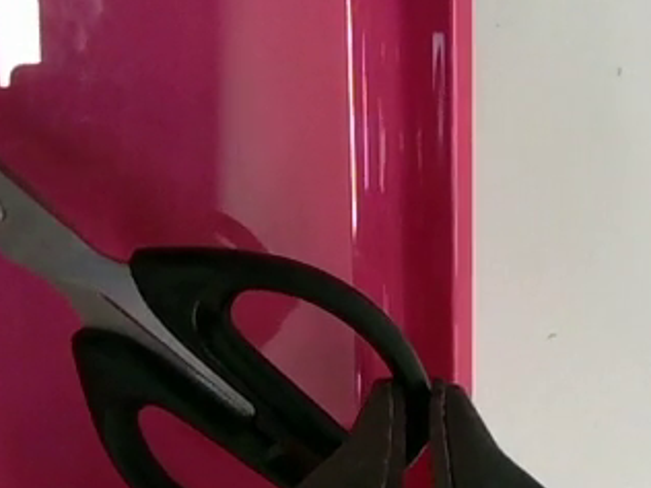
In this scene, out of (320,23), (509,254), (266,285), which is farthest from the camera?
(509,254)

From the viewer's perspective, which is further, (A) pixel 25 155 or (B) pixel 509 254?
(B) pixel 509 254

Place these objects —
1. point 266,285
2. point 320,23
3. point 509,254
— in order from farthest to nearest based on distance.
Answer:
point 509,254
point 320,23
point 266,285

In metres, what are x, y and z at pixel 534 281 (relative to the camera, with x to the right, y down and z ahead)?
(0.089, 0.016, 0.337)

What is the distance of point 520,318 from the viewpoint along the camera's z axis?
1.092 ft

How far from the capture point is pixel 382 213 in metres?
0.19

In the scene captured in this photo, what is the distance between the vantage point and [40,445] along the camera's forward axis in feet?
0.60

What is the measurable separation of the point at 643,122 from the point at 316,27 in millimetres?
235

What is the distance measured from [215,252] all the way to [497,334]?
0.674 ft

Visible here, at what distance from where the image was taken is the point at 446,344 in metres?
0.17

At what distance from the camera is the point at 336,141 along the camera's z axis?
0.605 ft

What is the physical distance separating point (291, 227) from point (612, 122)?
22.4 centimetres

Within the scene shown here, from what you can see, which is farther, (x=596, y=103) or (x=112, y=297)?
(x=596, y=103)

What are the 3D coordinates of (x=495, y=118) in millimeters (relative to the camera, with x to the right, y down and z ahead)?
(72, -53, 341)

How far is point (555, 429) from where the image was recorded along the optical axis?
332 mm

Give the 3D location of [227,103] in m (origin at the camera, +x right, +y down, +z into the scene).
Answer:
(-0.020, -0.030, 0.178)

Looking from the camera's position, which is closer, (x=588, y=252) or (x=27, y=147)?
(x=27, y=147)

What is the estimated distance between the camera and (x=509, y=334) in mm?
331

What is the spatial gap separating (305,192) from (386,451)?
90 mm

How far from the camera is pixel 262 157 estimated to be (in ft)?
0.60

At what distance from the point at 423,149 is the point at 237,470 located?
8.3cm

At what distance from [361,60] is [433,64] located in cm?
1.9

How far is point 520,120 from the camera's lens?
34.3cm
